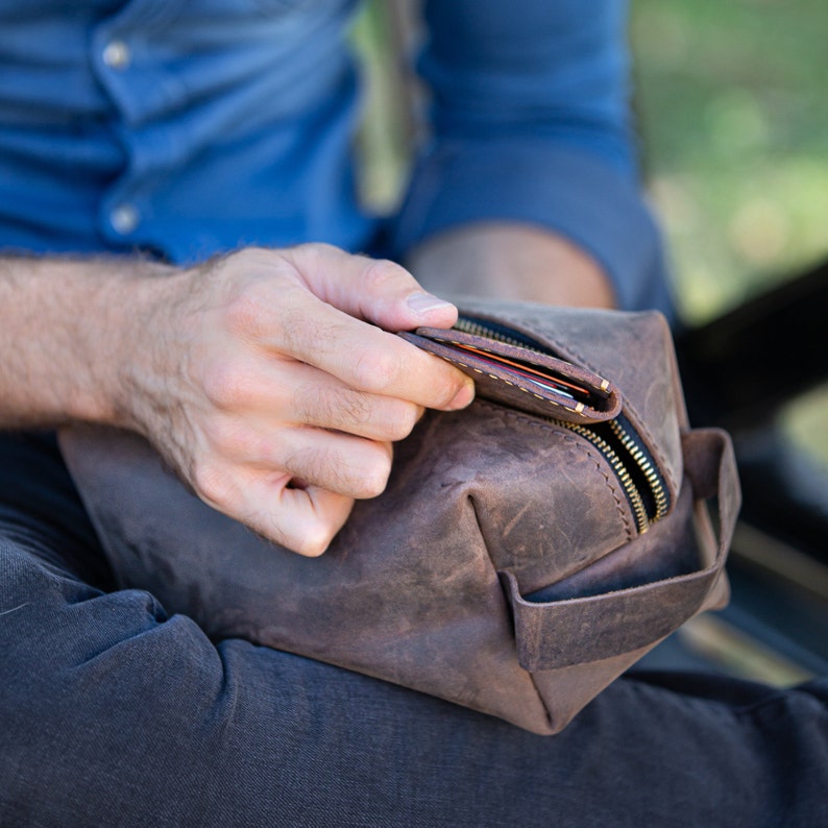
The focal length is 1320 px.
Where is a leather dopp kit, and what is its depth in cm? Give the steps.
Position in the image: (467, 525)
Endpoints: (118, 582), (733, 483)
Span in the image = sqrt((733 - 118)^2 + (582 - 483)^2) = 623 px
True span: about 21.8 cm
Depth = focal length * true span / span in the image = 1320 * 21.8 / 623 = 46.2 cm
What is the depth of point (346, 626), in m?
0.470
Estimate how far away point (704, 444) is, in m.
0.491
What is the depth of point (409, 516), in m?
0.458
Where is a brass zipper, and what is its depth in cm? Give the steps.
Position in the image: (601, 437)
Endpoints: (465, 316), (667, 508)
Span in the image = sqrt((667 - 465)^2 + (508 - 316)^2) = 279 px
True span: about 9.7 cm
Depth = focal length * true span / span in the image = 1320 * 9.7 / 279 = 45.9 cm
